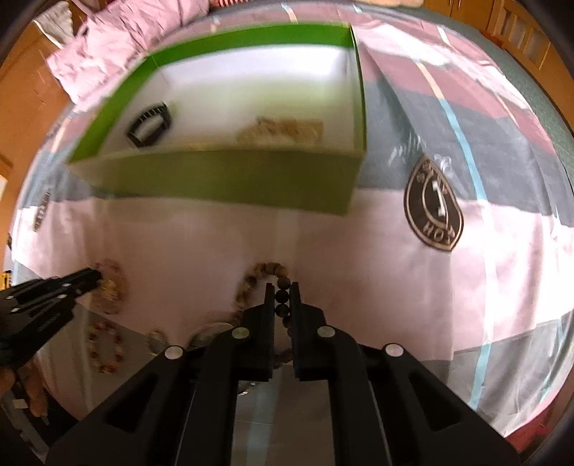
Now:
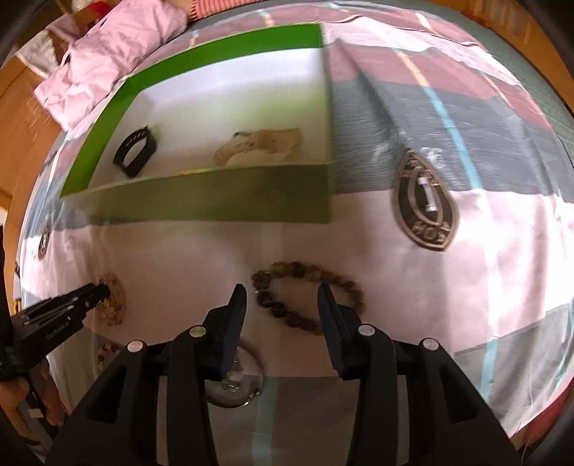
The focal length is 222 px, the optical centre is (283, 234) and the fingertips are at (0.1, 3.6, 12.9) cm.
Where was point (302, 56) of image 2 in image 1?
[328, 53]
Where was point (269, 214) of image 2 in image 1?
[290, 200]
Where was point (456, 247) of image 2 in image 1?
[459, 252]
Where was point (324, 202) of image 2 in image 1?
[351, 192]
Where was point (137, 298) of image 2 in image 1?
[137, 277]
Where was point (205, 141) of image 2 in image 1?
[225, 124]
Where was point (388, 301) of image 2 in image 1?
[395, 294]
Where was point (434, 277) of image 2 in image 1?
[439, 276]
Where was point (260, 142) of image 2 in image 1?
[283, 129]
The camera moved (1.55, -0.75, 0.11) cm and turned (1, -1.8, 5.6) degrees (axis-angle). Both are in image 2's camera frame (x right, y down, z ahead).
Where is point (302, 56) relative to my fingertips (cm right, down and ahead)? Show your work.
Same point in image 1: (328, 53)
Lens distortion: too large to triangulate
Depth by eye ~ 19.1 cm
Right of the camera ~ 2.1 cm
Down from the camera ~ -20.3 cm
From the fingertips = (right, down, depth) - fingertips = (2.1, -20.3, 19.1) - (0.1, 3.6, 12.9) = (2.0, -23.9, 6.2) cm
If I closed now, would that point be between the fingertips? no
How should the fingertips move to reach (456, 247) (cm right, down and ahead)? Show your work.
Same point in image 1: (459, 252)
Lens distortion: too large to triangulate
Depth by eye ~ 13.0 cm
Right of the camera ~ 13.1 cm
Down from the camera ~ 1.0 cm
From the fingertips = (right, down, depth) - fingertips = (13.1, 1.0, 13.0) - (0.1, 3.6, 12.9) = (13.0, -2.6, 0.1) cm
If I closed now, would that point be between the fingertips? no
